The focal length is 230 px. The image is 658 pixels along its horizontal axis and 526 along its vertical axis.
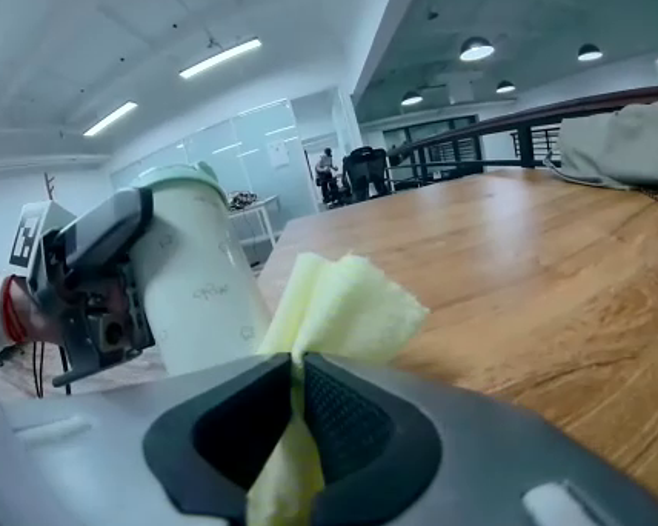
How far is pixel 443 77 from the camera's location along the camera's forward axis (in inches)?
173.49

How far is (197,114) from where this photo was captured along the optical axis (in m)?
3.285

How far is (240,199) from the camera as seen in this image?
9.349 feet

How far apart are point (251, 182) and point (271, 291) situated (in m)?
4.002

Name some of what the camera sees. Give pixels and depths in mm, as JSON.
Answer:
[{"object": "cloth", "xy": [337, 309], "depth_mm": 116}]

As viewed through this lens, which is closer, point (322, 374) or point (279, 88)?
point (322, 374)

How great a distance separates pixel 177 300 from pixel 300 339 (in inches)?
2.59

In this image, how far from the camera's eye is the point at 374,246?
0.414 meters

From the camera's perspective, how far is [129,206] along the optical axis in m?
0.091

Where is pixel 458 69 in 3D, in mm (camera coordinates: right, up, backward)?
(3356, 4570, -4271)

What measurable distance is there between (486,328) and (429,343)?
5.2 cm

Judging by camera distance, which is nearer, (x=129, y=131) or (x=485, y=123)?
(x=485, y=123)

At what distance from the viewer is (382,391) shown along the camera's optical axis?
75 mm

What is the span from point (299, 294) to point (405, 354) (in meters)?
0.115

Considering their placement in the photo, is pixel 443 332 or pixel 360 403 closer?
pixel 360 403

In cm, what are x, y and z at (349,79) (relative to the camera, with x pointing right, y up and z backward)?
(42.5, 300.6, -316.9)

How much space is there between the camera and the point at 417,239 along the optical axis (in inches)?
15.62

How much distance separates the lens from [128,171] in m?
3.529
